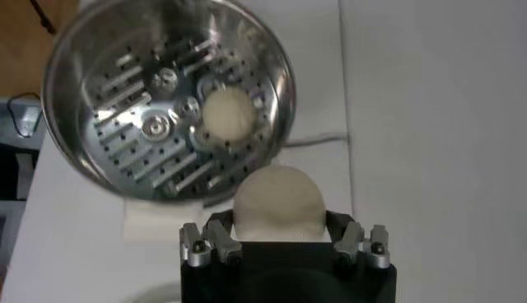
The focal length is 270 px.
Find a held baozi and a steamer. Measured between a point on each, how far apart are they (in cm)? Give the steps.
Held baozi: pixel (277, 202), depth ~ 22.4 cm
Steamer: pixel (168, 95), depth ~ 39.5 cm
Offset across the image ~ 19.8 cm
Depth offset = 39.5 - 22.4 = 17.1 cm
Straight-line distance = sqrt(offset across the image**2 + depth offset**2) = sqrt(19.8**2 + 17.1**2) = 26.2 cm
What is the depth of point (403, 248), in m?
0.556
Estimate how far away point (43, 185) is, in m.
0.461
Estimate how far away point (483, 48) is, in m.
0.773
